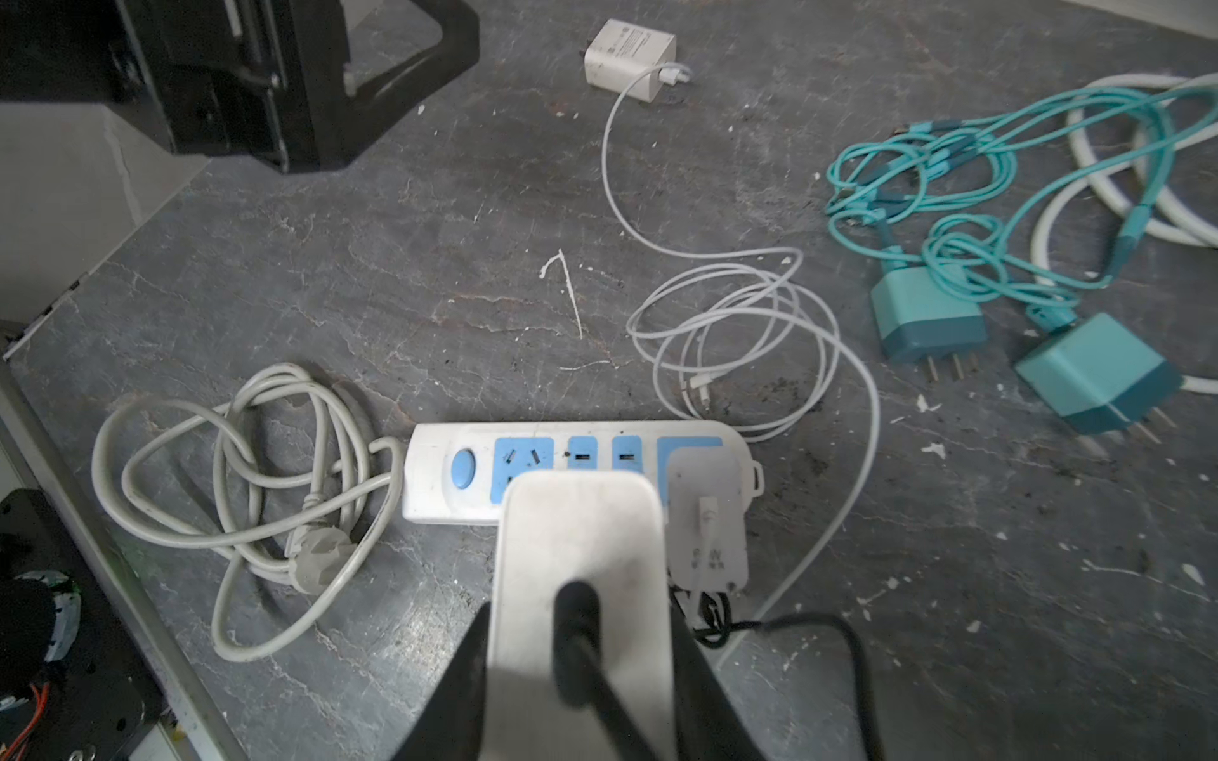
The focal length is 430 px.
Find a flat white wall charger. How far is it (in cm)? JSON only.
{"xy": [629, 58], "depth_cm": 32.7}
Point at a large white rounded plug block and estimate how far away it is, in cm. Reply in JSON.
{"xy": [578, 534], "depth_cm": 8.0}
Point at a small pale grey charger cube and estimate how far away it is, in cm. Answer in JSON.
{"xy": [708, 527], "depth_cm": 16.2}
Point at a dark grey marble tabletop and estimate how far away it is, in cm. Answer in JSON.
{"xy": [394, 264], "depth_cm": 32.8}
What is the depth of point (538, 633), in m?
0.073
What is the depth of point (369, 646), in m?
0.241
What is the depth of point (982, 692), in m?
0.197
